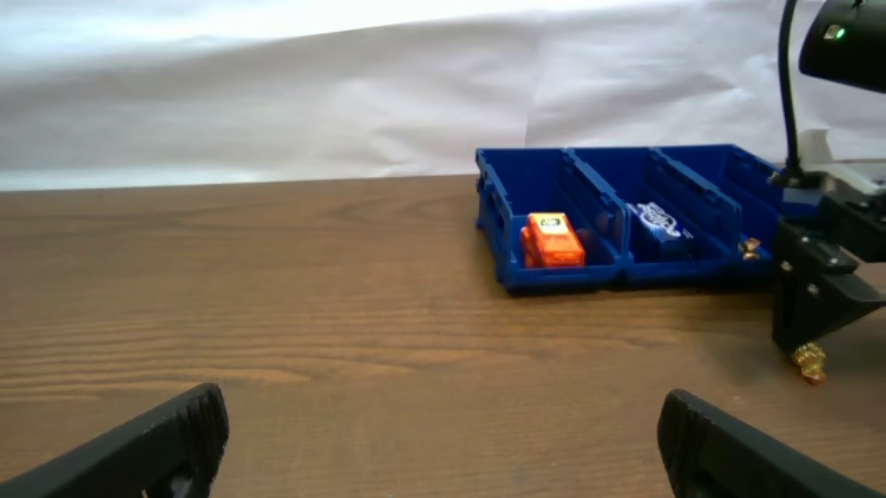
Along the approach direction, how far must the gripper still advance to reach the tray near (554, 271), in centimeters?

26.3 cm

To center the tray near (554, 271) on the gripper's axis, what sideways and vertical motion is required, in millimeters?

right: 84 mm; down: 110 mm

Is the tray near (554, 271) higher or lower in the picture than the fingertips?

higher

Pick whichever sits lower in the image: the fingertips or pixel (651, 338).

the fingertips

